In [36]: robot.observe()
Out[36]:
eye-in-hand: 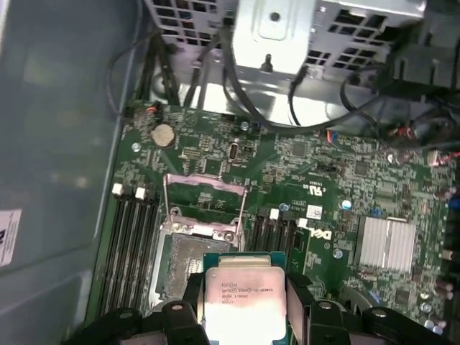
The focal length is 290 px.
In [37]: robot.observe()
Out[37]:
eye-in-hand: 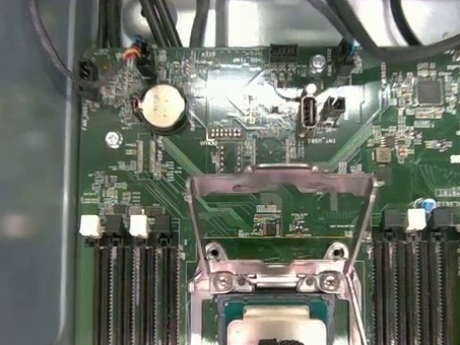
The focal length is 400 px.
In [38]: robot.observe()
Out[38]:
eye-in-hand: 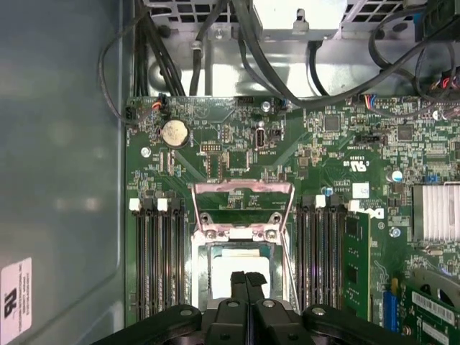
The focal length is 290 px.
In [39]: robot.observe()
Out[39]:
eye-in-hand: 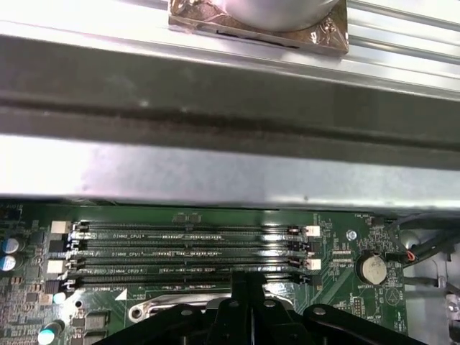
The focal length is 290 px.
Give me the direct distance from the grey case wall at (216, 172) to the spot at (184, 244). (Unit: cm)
14.9

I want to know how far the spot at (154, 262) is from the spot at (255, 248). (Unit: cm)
6.4

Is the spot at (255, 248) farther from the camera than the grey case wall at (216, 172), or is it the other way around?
spot at (255, 248)

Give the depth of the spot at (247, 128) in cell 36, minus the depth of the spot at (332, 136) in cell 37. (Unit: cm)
7.6

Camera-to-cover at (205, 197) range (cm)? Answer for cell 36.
25.7

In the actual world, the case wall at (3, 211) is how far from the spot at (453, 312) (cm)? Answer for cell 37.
18.1

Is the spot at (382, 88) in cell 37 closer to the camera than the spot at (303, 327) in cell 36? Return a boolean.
False

